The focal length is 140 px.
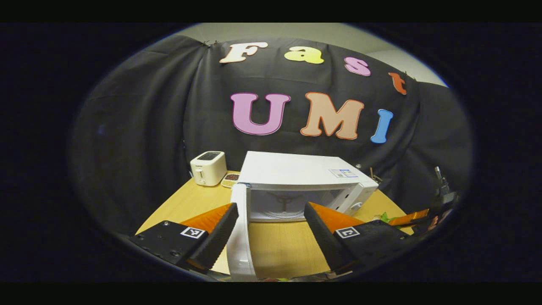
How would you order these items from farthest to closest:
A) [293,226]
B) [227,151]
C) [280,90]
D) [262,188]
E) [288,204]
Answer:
[227,151], [280,90], [288,204], [293,226], [262,188]

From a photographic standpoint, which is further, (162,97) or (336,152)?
(336,152)

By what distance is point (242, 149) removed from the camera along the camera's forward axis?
2.504 feet

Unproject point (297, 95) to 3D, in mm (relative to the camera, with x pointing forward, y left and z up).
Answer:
(623, -138, 342)

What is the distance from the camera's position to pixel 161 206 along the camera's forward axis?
0.380m

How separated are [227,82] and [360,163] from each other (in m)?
0.998

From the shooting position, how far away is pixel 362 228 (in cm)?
6.7

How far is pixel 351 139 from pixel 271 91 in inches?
21.49

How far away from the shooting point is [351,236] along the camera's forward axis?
0.204 ft

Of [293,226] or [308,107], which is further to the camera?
[308,107]

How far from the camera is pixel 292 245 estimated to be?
1.044ft

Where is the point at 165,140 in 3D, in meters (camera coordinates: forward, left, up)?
(0.578, 0.577, 0.088)

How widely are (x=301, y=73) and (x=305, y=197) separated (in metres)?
0.687

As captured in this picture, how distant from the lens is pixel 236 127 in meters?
0.718

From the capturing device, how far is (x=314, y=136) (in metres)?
0.700

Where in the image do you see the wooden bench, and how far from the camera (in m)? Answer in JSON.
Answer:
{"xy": [275, 245], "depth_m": 0.313}

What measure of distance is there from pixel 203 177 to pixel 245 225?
46.8 centimetres

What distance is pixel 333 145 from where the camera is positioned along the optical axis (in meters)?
0.709

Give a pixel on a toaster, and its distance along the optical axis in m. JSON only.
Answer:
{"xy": [208, 167], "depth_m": 0.554}
